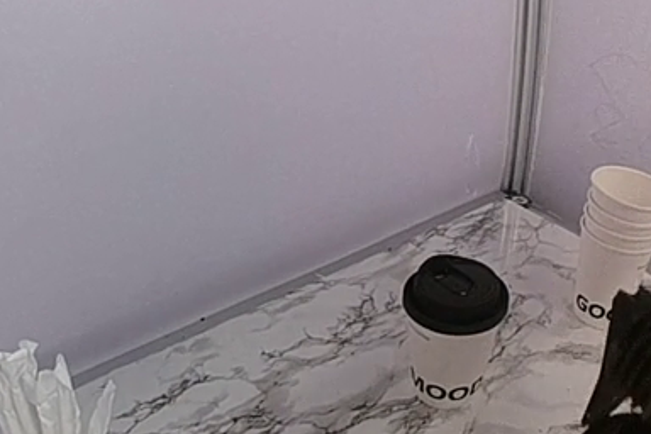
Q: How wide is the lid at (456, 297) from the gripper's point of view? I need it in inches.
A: 3.4 in
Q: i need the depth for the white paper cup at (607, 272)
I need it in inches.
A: 20.6 in
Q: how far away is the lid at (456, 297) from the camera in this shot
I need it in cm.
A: 44.6 cm
